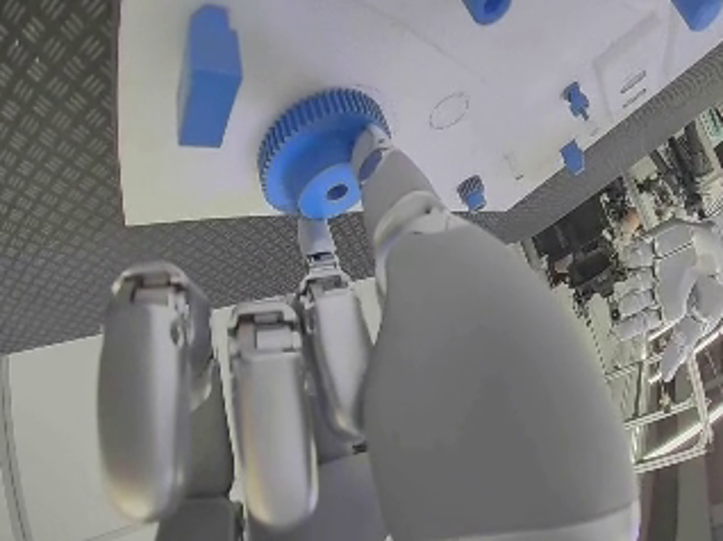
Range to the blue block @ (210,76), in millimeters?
54 mm
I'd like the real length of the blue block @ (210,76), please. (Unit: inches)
1.2 in
